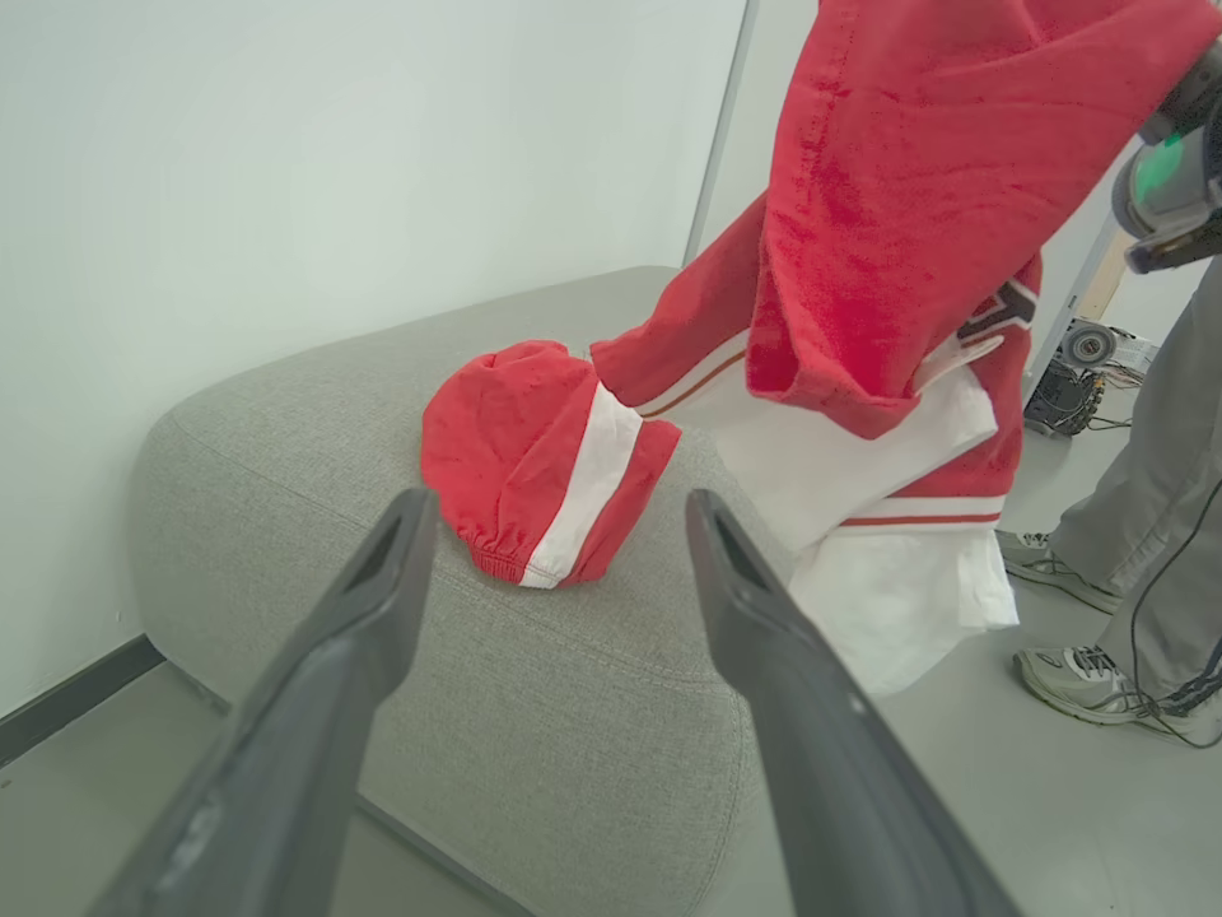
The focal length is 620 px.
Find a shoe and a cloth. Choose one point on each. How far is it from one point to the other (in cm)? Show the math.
Shoe: pixel (1071, 676), depth ≈ 83.8 cm
Cloth: pixel (545, 456), depth ≈ 41.2 cm
Offset across the image ≈ 77.8 cm
Depth offset = 83.8 − 41.2 = 42.6 cm
Straight-line distance = √(offset across the image² + depth offset²) = √(77.8² + 42.6²) = 88.7 cm
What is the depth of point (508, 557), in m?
0.371
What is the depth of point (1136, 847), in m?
0.668
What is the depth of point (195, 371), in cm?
58.0
